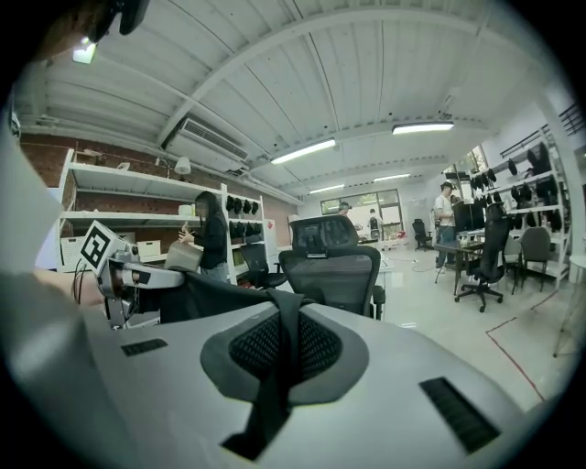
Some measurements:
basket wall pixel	No basket wall in this image.
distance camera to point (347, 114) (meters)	1.83
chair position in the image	(332, 269)
